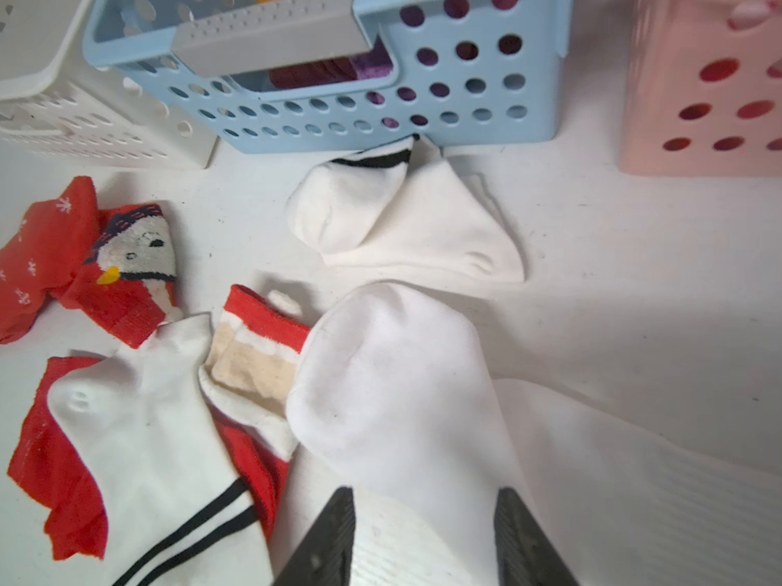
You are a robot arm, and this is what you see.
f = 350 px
Among the pink basket @ (769, 87) and the white basket @ (81, 113), the end effector's fingertips are closer to the pink basket.
In my own camera frame, to point at the blue basket @ (485, 94) I have to go up.
To be level with the blue basket @ (485, 94), the gripper must still advance 3.7 in.
The arm's lateral step to align the jaws with the blue basket @ (485, 94) is 1.0 in right.
Measured along the approach axis, the fingertips are short of the white sock @ (392, 404) by 2.0 in.
To bring the tool in line with the white sock @ (392, 404), nudge it left.
